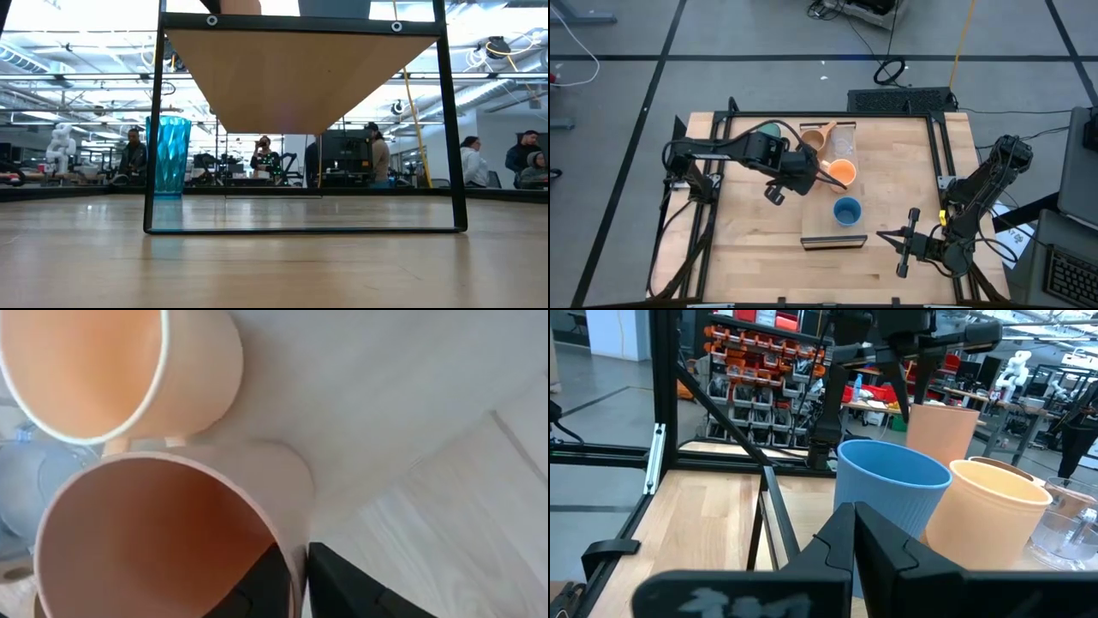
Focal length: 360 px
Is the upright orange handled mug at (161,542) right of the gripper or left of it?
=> Left.
